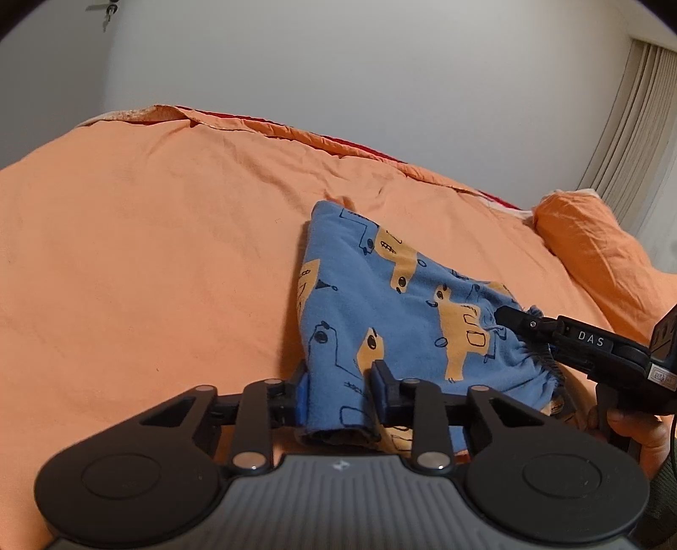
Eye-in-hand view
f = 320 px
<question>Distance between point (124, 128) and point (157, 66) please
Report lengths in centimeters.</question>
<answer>I get 115.0 centimetres.</answer>
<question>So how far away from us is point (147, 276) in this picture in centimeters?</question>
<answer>Estimated at 18.7 centimetres.</answer>
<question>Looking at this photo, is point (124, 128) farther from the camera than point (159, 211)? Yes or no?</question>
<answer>yes</answer>
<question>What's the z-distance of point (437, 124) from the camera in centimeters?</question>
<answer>Its depth is about 147.8 centimetres.</answer>
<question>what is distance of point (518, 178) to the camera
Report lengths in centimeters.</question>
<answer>Maybe 176.9 centimetres.</answer>
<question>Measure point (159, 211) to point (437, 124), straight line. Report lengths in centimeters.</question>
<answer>Straight line: 163.0 centimetres.</answer>
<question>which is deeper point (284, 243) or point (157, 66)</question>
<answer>Point (157, 66), by depth.</answer>
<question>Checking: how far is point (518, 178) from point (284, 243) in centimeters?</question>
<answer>Approximately 205.7 centimetres.</answer>
